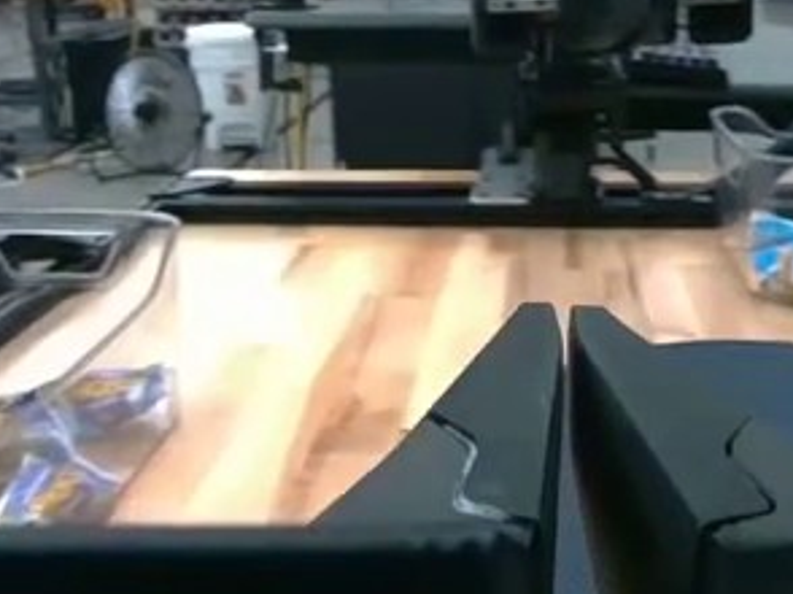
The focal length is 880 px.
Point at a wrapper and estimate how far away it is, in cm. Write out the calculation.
Location: (57, 490)
Opposite edges: (7, 490), (120, 483)
Size in the image = sqrt((120 - 7)^2 + (490 - 483)^2) = 113 px
Actual size ≈ 6.1 cm
Distance = focal length * actual size / size in the image = 880 * 6.1 / 113 = 47.5 cm
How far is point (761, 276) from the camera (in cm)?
75.7
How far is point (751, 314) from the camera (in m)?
0.73
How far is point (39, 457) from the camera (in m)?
0.47
